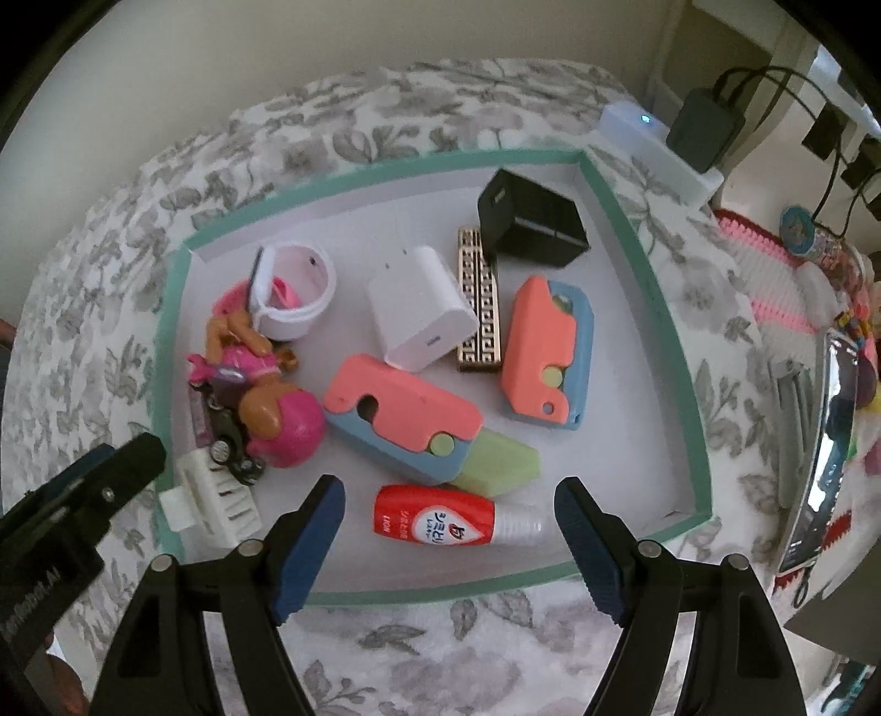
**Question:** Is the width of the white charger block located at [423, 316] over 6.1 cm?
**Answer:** Nope.

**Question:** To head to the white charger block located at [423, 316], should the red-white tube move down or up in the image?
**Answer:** Up.

